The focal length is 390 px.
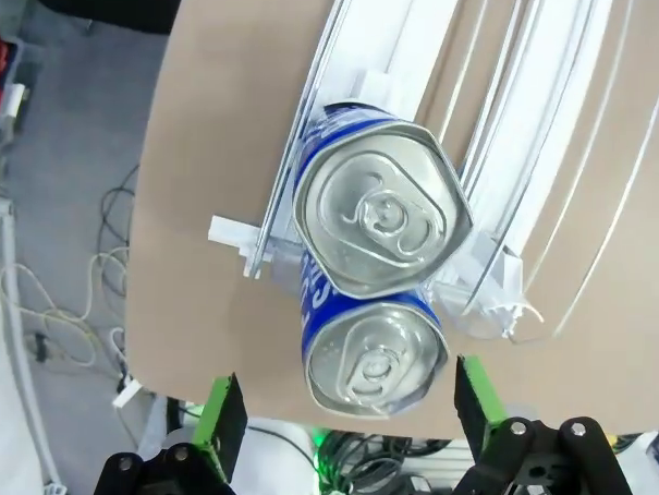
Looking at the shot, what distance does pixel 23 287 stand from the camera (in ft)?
3.94

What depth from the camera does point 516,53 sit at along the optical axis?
21.7 centimetres

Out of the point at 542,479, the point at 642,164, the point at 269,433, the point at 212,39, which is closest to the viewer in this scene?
the point at 542,479

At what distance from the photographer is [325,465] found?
1.623 feet

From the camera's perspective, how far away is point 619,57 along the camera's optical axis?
0.728ft

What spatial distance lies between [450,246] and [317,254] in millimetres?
41

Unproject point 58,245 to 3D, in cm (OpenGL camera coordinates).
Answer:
(-95.3, 1.7, -115.9)

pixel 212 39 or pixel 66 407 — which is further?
pixel 66 407

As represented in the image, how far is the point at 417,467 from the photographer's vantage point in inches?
22.77

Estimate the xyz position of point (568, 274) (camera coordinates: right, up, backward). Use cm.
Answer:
(20.2, -2.1, -29.2)

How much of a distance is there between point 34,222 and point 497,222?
4.747 feet

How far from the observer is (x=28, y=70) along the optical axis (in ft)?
3.02

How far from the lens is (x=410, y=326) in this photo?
12.5 centimetres

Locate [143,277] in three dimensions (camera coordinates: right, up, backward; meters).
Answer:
(-0.135, -0.021, -0.263)

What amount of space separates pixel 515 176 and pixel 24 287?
1.63 meters

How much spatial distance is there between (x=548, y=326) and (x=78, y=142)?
1.29m

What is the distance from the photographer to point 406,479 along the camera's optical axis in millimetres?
573

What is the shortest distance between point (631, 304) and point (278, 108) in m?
0.38

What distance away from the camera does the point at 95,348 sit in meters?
1.32

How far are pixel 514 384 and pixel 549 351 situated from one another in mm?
47

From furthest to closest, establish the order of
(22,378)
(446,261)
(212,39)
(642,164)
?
(22,378)
(642,164)
(212,39)
(446,261)

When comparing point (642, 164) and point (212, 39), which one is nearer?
point (212, 39)
